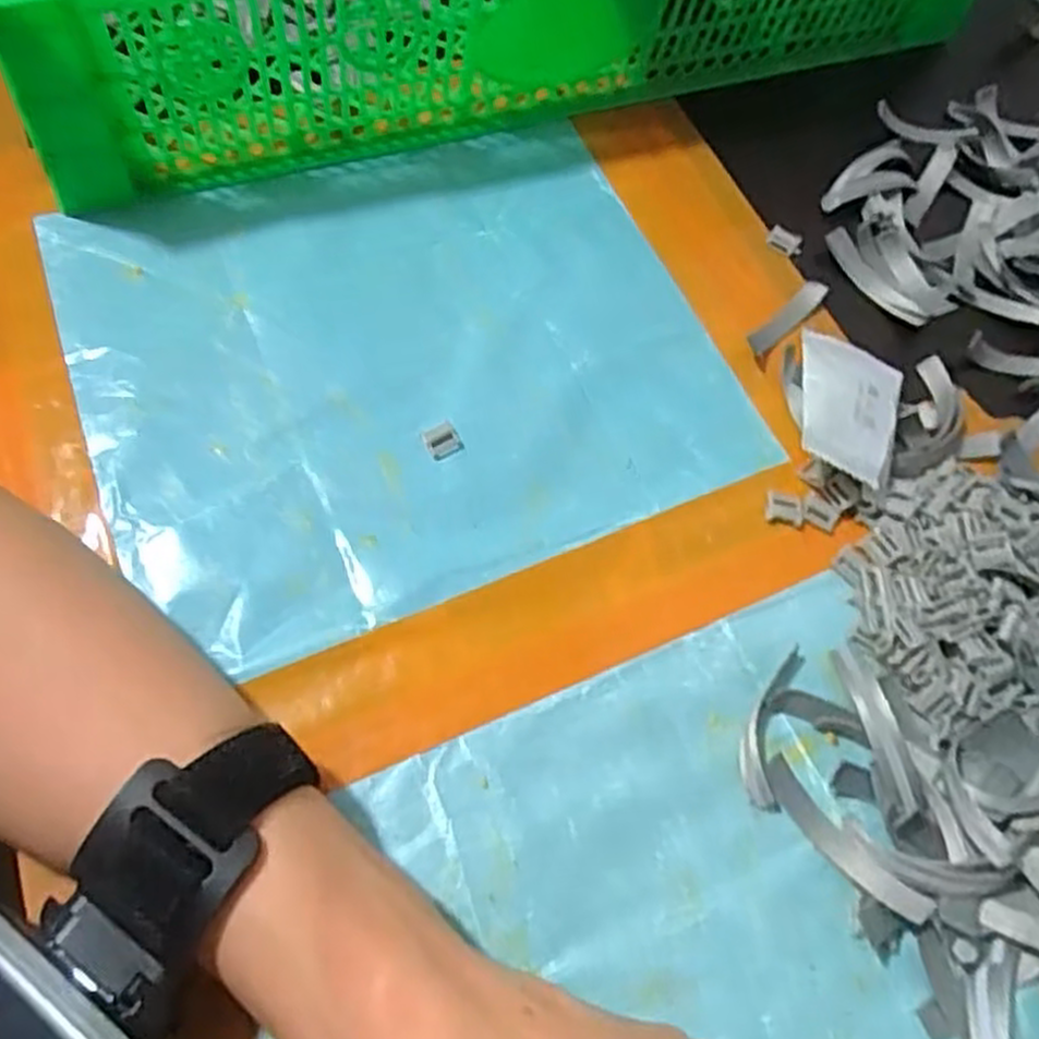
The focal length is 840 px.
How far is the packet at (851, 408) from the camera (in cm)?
31.1
